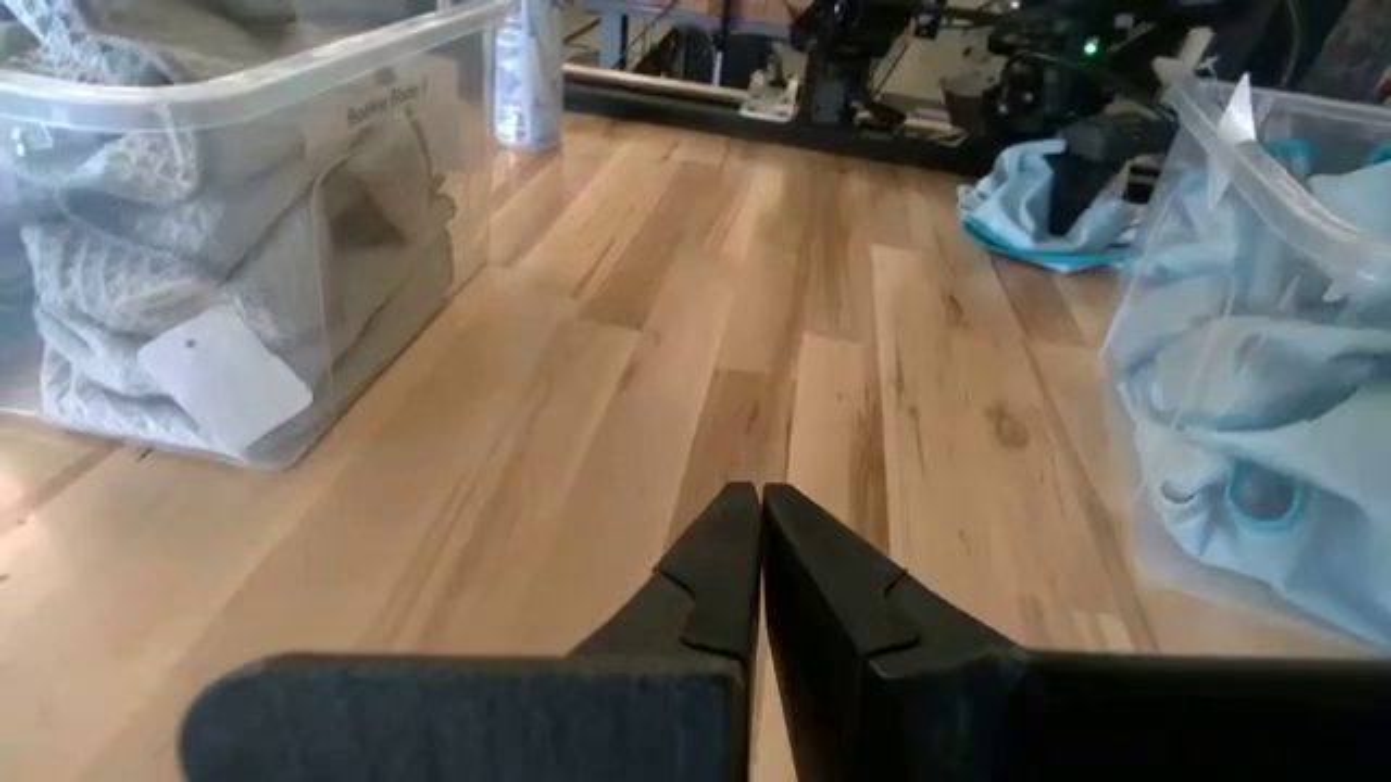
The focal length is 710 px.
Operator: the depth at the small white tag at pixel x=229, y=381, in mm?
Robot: 260 millimetres
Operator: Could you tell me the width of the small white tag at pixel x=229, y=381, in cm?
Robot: 4.8 centimetres
